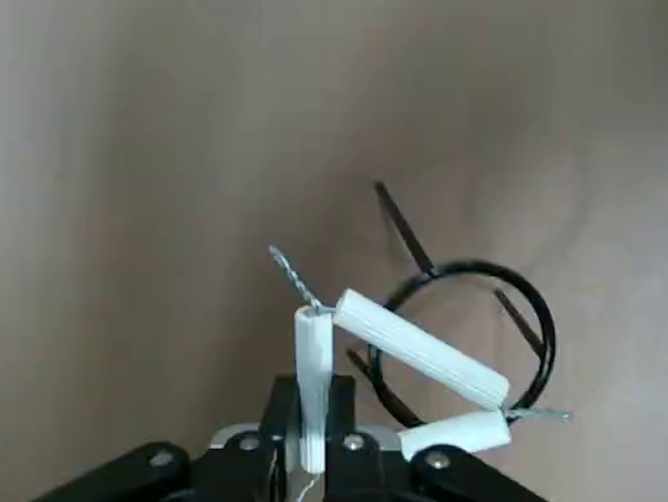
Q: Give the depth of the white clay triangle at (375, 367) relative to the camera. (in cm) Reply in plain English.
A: Roughly 29.5 centimetres.
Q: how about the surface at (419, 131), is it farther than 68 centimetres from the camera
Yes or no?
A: No
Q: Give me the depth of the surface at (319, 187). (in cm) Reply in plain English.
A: I'd say 32.3 centimetres.
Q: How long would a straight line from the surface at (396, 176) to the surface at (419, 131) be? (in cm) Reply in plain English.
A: Roughly 3.2 centimetres.
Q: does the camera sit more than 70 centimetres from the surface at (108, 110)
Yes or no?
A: No
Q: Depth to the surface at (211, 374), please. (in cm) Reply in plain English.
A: Roughly 34.7 centimetres.
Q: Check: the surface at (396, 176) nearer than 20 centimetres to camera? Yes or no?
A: No
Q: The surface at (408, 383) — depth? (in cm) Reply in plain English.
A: Maybe 35.7 centimetres.
